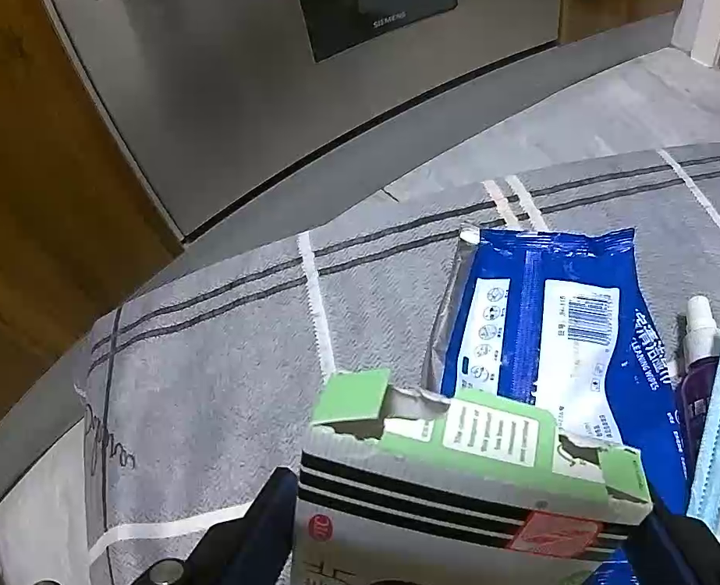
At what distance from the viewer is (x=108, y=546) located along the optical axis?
0.622ft

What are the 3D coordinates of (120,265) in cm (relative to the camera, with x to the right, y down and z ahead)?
(-25.3, -3.4, 46.1)

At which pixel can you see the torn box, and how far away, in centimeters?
[450,528], 8.3 centimeters

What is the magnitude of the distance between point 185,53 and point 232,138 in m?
0.110

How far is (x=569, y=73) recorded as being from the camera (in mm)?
697

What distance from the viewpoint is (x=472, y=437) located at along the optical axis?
0.080 meters

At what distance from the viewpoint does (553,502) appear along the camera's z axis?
0.247 ft

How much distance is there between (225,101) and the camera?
1.411ft

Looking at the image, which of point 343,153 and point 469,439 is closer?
point 469,439

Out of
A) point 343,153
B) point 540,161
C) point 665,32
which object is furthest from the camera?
point 665,32

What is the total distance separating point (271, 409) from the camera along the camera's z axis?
227 millimetres

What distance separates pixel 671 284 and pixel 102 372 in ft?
1.087

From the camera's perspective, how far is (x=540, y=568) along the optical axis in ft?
0.276

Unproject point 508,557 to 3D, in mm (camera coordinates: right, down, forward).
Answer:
(29, 54, 84)

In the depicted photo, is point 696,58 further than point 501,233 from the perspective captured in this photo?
Yes

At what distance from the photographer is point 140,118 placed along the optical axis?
38.6 centimetres

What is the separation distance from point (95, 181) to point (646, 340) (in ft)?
1.467

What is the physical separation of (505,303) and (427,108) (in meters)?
0.453
